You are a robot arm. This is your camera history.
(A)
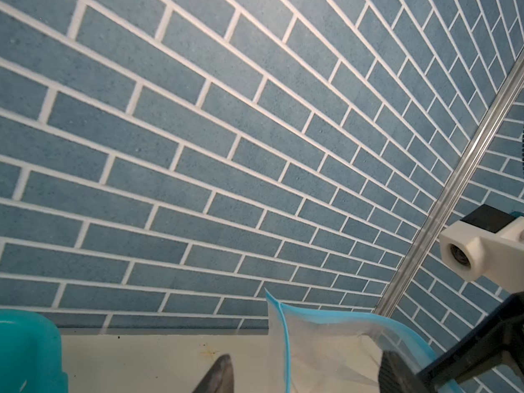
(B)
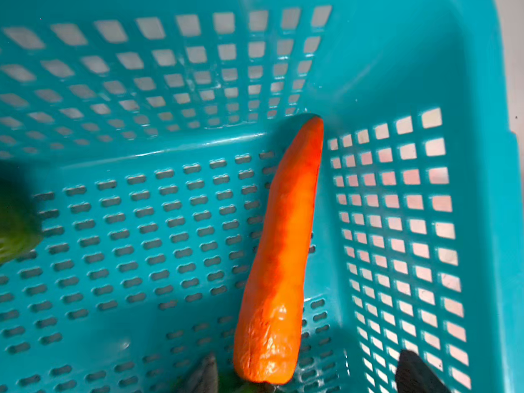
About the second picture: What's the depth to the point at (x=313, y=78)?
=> about 12.8 centimetres
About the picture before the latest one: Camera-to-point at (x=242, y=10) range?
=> about 34.4 centimetres
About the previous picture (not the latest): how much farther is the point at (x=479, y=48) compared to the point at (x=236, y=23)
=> about 18.3 centimetres
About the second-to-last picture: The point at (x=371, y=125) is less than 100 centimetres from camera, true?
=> yes
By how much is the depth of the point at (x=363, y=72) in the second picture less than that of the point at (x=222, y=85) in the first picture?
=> 24.9 centimetres
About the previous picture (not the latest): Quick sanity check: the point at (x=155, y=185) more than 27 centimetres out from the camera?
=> yes
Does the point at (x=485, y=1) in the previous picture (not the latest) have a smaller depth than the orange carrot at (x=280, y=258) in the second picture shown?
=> no
